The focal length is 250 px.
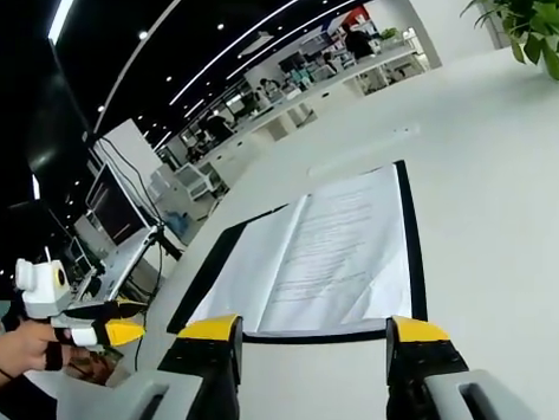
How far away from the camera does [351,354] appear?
0.661 feet

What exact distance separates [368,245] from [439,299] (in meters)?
0.118

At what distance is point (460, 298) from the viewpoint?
170 mm

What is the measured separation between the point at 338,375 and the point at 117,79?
4.104 m

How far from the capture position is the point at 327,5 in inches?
183.81

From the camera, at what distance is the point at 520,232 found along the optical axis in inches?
6.40

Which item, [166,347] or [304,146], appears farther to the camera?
[304,146]

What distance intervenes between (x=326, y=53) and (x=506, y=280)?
520.8 cm

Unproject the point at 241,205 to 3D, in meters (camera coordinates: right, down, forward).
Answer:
(-0.117, -0.015, 0.767)

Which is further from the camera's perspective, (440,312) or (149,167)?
(149,167)

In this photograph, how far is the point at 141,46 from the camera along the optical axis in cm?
236.4

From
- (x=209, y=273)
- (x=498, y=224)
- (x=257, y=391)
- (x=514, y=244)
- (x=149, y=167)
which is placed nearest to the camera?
(x=514, y=244)

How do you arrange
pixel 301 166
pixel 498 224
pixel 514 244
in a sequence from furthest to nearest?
pixel 301 166, pixel 498 224, pixel 514 244

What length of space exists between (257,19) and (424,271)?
5560mm

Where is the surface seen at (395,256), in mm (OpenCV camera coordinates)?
(123, 50, 244)

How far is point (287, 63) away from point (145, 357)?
612.4 cm

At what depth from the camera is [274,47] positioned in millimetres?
5306

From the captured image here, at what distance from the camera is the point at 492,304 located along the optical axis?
0.142 m

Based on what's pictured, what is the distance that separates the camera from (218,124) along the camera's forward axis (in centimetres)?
488.5

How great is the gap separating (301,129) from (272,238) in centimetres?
84.1

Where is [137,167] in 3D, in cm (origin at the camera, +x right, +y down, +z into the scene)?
(-265.4, -78.0, 406.0)

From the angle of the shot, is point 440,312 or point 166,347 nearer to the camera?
point 440,312

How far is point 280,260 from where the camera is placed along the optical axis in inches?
15.00
